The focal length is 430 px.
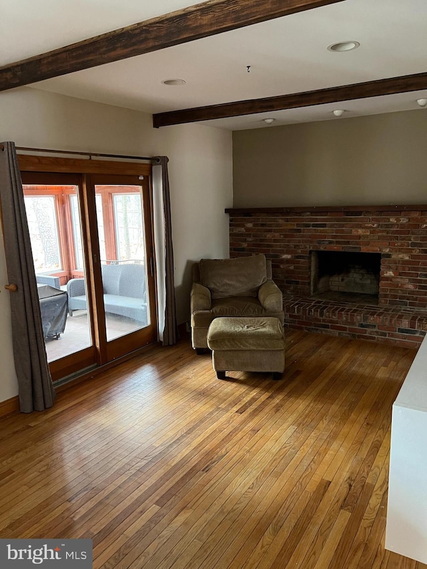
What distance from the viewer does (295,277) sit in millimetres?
5480

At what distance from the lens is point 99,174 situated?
3.89 m

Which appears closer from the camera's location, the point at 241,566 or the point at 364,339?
the point at 241,566

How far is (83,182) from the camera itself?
3.77m

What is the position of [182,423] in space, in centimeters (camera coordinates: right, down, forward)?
(-23, 101, 310)

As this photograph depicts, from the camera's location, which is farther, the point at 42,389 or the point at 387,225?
the point at 387,225

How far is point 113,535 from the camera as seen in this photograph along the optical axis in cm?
210

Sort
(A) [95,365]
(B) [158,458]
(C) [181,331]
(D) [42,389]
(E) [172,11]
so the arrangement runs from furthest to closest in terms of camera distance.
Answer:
(C) [181,331], (A) [95,365], (D) [42,389], (B) [158,458], (E) [172,11]

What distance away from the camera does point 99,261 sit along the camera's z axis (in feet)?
13.1

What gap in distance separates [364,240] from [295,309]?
112 centimetres

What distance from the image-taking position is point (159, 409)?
3312 mm

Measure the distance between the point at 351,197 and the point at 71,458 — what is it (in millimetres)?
4066

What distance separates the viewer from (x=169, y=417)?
3.19 m

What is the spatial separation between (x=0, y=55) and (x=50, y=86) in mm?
793

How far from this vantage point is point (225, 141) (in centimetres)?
563

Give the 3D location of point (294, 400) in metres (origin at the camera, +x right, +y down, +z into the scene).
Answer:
(0.65, 0.93, 3.41)

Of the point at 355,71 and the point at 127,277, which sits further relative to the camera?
the point at 127,277

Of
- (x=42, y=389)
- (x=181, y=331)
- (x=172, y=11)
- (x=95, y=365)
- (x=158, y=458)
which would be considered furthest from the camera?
(x=181, y=331)

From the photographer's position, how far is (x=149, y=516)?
2.21 metres

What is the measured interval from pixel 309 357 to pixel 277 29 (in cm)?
299

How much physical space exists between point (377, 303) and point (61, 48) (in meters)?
4.19

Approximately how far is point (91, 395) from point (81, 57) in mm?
2542

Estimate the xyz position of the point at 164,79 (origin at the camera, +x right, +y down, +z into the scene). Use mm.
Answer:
(-353, -1479, 3074)
